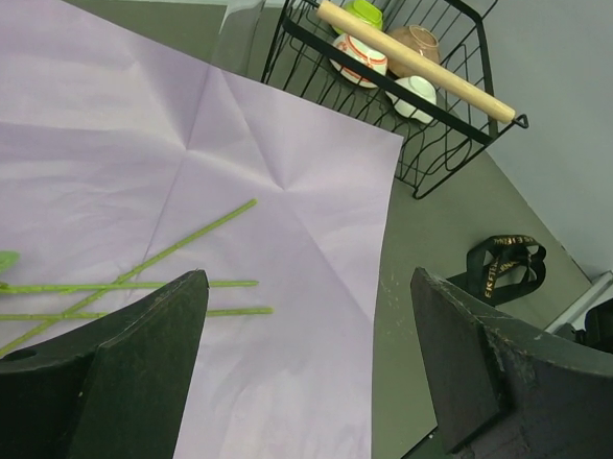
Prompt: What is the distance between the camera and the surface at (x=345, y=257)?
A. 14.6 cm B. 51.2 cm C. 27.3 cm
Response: B. 51.2 cm

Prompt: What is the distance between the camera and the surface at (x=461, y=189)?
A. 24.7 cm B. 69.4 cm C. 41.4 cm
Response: B. 69.4 cm

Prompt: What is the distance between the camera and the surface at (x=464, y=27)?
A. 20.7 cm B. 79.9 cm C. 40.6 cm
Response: B. 79.9 cm

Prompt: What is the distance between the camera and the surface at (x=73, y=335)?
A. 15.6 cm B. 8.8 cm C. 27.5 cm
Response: B. 8.8 cm

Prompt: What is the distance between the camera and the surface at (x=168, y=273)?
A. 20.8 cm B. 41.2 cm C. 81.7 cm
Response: B. 41.2 cm

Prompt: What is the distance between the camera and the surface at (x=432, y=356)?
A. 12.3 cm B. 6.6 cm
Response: A. 12.3 cm

